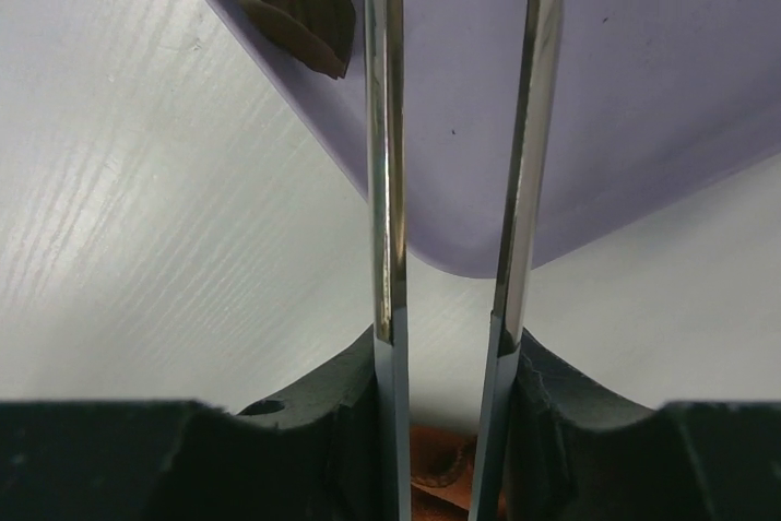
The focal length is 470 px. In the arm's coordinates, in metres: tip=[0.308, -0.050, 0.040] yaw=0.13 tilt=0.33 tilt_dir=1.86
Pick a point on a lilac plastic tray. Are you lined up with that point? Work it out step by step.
Lilac plastic tray: at (702, 82)
Where the gripper would land: (449, 283)
Error right in the picture ≈ 0.071 m
Error up in the picture ≈ 0.066 m
Picture right, in the arm's axes = (cos(yaw), sin(yaw)) = (cos(0.13), sin(0.13)) = (0.992, 0.130)
Picture up, in the arm's axes = (-sin(yaw), cos(yaw)) = (-0.130, 0.992)
Move = error right × picture right + error up × picture up = 0.071 × (0.992, 0.130) + 0.066 × (-0.130, 0.992) = (0.062, 0.075) m
New position = tip + move = (0.308, -0.050) + (0.062, 0.075) = (0.370, 0.025) m
Distance to move = √(0.062² + 0.075²) = 0.097 m
Lined up (within 0.02 m)? 0.097 ≥ 0.02, so no
